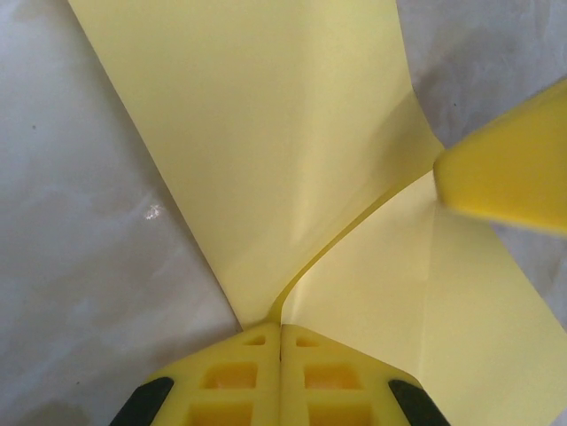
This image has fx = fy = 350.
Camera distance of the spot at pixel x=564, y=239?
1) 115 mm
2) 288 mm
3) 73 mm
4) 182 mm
4
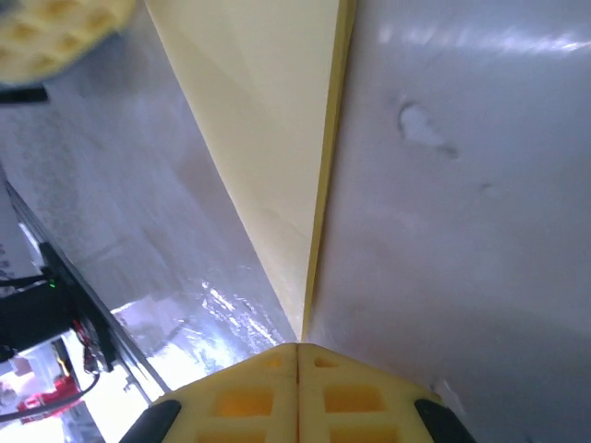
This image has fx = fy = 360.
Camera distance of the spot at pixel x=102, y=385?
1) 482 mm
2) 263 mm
1
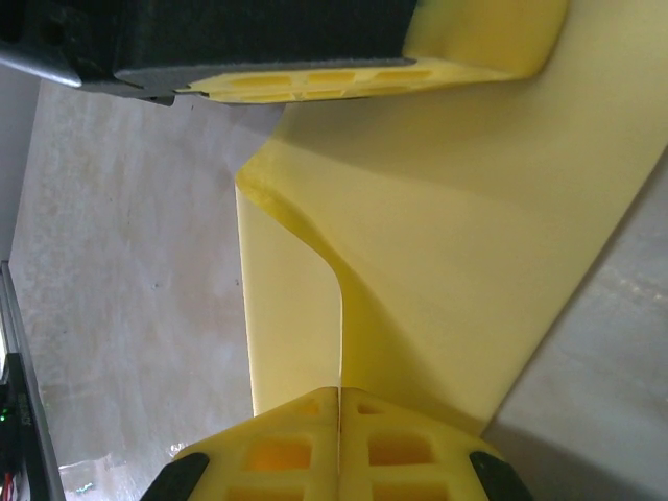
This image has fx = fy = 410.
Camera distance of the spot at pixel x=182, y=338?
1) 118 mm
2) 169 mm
2
